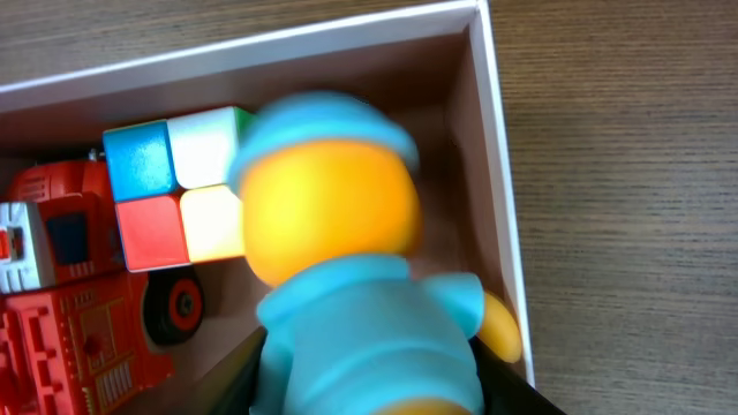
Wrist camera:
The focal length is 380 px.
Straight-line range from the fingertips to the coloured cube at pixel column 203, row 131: eighty-four millimetres.
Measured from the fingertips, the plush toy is thirty-four millimetres away.
